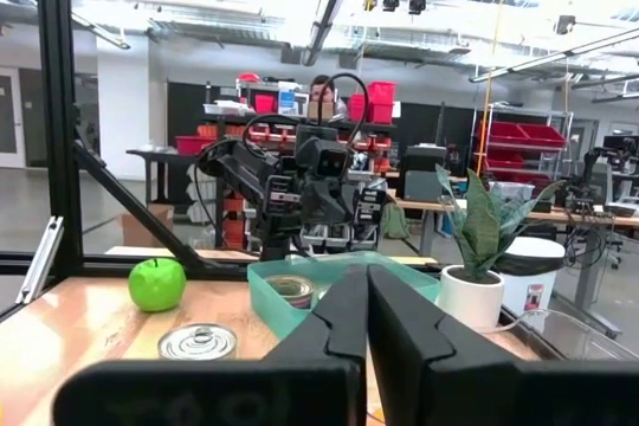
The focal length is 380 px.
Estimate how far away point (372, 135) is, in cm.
229.8
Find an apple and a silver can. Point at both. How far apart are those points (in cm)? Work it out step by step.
Apple: pixel (156, 278), depth ≈ 54.9 cm
Silver can: pixel (199, 342), depth ≈ 43.8 cm
Offset across the image ≈ 11.2 cm
Depth offset = 54.9 − 43.8 = 11.1 cm
Total distance = √(offset across the image² + depth offset²) = √(11.2² + 11.1²) = 15.8 cm
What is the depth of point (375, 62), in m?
5.022
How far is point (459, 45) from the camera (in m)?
4.662
